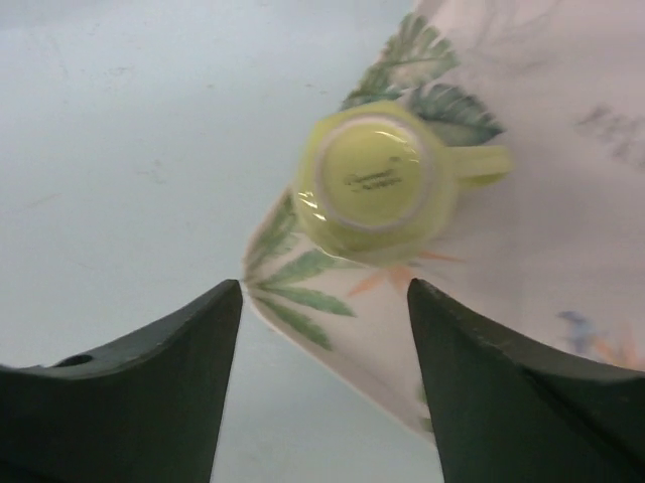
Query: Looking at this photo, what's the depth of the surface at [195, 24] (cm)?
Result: 28.8cm.
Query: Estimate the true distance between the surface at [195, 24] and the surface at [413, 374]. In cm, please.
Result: 29.6cm.
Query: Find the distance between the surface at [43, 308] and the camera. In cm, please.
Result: 29.2cm.
